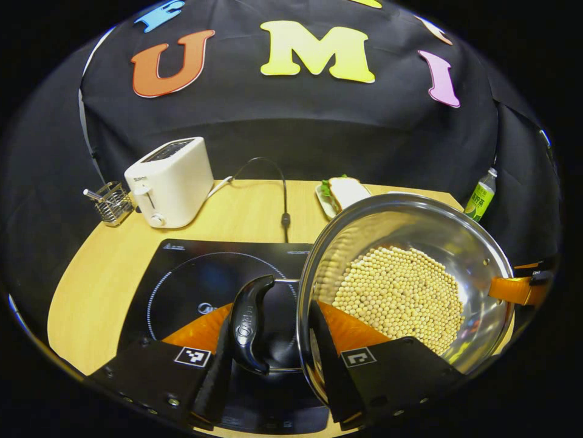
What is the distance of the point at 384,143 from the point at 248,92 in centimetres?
46.1

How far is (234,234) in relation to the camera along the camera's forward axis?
36.1 cm

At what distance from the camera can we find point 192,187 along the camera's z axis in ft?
1.21

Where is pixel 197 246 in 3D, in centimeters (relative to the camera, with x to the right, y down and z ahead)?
(-14.1, 4.7, 26.5)

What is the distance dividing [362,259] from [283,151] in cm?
46.4

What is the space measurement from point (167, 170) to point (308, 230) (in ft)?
0.96

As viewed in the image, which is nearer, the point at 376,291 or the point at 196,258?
the point at 376,291

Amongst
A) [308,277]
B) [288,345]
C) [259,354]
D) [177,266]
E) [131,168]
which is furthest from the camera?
[131,168]

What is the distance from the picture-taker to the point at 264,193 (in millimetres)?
486

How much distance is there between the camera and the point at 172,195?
30.5 centimetres

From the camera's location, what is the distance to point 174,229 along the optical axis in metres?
0.36

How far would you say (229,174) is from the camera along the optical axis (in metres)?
0.59

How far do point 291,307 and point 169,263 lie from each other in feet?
0.61

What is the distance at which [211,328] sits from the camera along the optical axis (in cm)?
9.1

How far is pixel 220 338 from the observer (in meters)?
0.08

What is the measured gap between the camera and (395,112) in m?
0.47

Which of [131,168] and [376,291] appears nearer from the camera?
[376,291]

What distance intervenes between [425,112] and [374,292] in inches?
27.48

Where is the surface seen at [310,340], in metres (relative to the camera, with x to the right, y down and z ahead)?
(0.012, 0.080, 0.092)

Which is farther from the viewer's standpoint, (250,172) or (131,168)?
(250,172)

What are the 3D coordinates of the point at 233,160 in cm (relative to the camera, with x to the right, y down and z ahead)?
(-17.9, -20.6, 56.0)

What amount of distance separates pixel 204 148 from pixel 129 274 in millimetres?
368

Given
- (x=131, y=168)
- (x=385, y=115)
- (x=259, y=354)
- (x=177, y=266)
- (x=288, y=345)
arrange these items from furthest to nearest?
(x=385, y=115) → (x=131, y=168) → (x=177, y=266) → (x=288, y=345) → (x=259, y=354)
